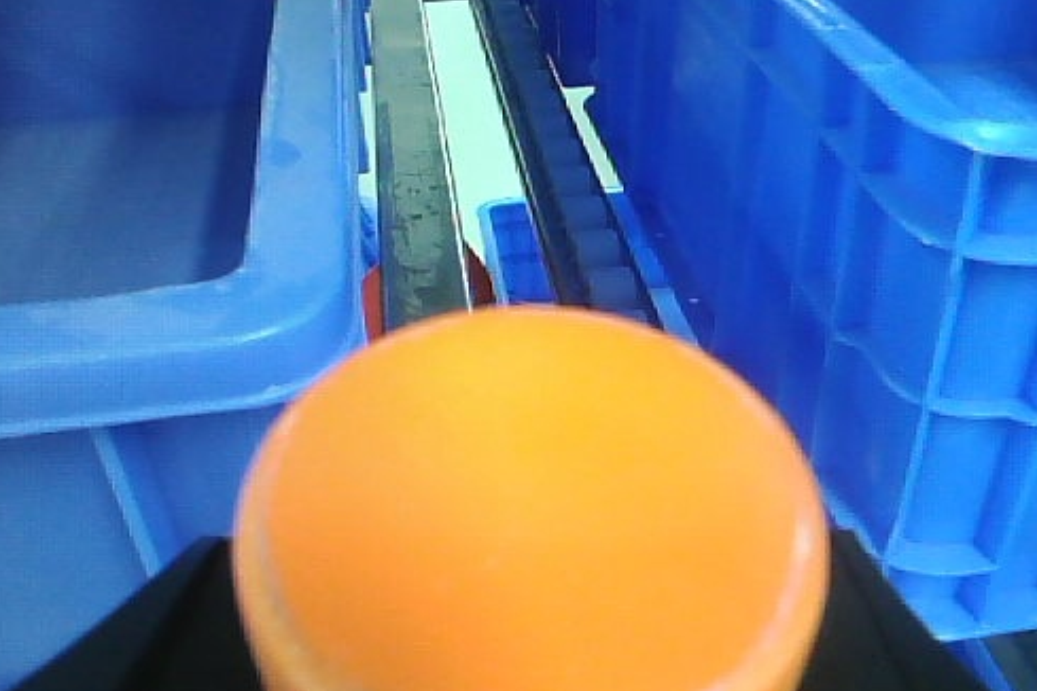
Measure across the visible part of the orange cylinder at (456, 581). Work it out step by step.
True size ≈ 4.5 cm
Opposite edges: (234, 581), (828, 581)
Size in pixels = 828 - 234 = 594 px
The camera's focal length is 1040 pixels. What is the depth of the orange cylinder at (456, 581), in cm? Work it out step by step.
Depth = focal length × true size / size in pixels = 1040 × 4.5 / 594 = 7.9 cm
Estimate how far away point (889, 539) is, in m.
0.28
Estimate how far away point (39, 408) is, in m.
0.16
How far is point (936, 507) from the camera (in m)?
0.28
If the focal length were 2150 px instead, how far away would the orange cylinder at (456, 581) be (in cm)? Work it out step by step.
Depth = focal length × true size / size in pixels = 2150 × 4.5 / 594 = 16.3 cm
